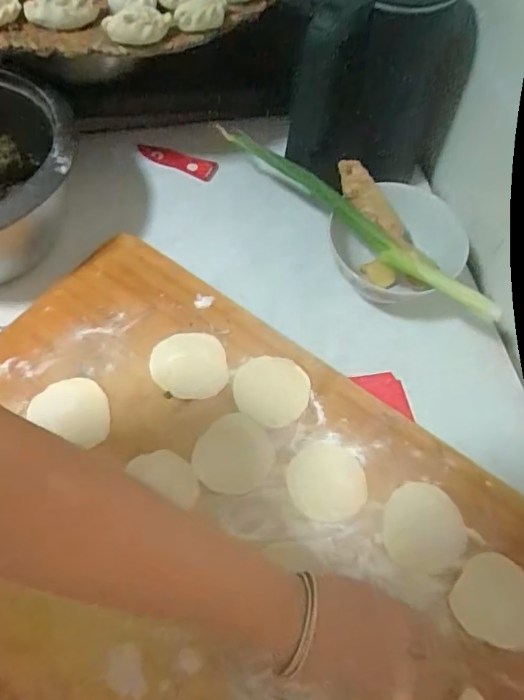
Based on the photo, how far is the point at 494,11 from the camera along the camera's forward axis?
2.192ft

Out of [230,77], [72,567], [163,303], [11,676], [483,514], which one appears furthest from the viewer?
[230,77]

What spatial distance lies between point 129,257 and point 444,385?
0.36m

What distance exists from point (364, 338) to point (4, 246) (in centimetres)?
38.6

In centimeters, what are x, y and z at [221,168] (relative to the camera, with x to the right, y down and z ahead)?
(-4.9, -22.2, 67.3)

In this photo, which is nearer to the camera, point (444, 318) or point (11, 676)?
point (11, 676)

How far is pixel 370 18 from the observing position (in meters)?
0.49

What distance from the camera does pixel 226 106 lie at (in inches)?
26.94

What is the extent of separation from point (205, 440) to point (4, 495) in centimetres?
23.4

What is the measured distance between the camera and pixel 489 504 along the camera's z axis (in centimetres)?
46.7

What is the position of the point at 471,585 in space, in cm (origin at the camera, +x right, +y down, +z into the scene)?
(16.6, 18.6, 43.6)

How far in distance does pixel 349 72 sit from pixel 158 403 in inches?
14.76

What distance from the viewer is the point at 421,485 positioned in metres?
0.47

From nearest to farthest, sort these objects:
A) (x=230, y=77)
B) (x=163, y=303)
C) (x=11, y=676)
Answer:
(x=11, y=676) → (x=163, y=303) → (x=230, y=77)

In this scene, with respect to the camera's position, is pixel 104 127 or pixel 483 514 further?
pixel 104 127

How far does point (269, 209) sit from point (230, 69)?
6.61 inches

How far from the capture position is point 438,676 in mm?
406

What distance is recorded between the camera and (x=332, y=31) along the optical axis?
1.685 ft

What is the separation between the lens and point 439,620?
0.42 metres

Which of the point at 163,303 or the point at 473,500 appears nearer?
the point at 473,500

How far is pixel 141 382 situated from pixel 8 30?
33.6 centimetres

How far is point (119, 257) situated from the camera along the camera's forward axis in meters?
0.57

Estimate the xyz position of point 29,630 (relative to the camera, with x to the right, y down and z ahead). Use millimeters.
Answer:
(-173, 208, 408)
